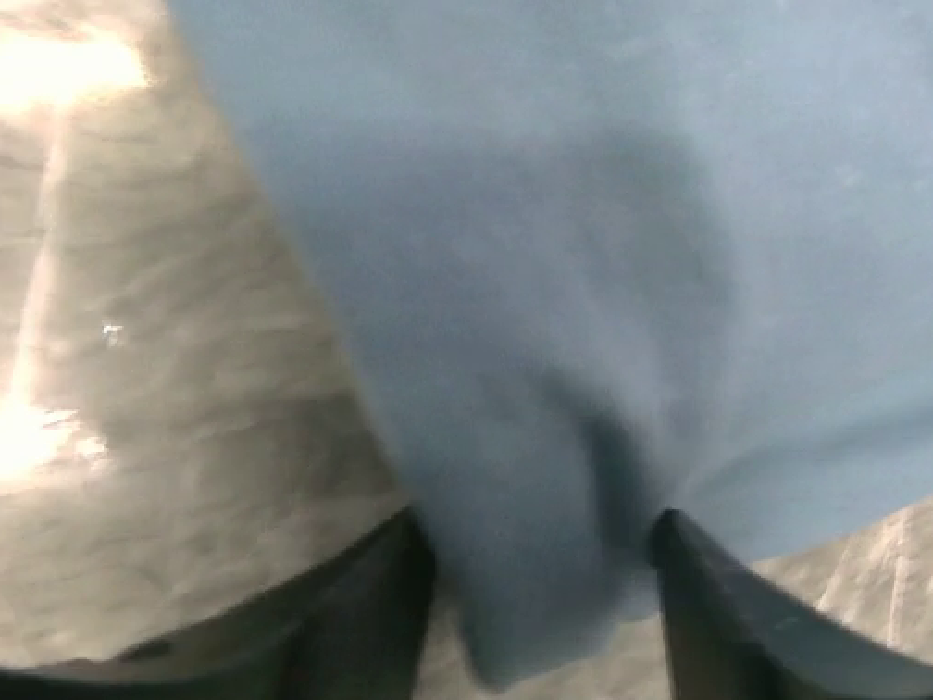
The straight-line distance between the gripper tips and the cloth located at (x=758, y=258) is 2.9 in.
